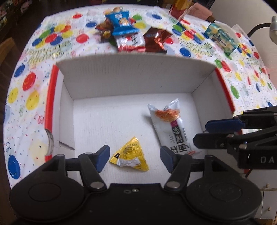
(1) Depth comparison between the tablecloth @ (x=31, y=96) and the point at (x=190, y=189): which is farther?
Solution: tablecloth @ (x=31, y=96)
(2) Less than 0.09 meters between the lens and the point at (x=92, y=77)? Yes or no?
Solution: No
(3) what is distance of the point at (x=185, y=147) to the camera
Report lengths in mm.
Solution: 199
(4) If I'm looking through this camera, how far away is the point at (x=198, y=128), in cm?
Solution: 26.7
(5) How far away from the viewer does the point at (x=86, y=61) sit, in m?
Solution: 0.157
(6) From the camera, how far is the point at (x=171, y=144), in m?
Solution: 0.217
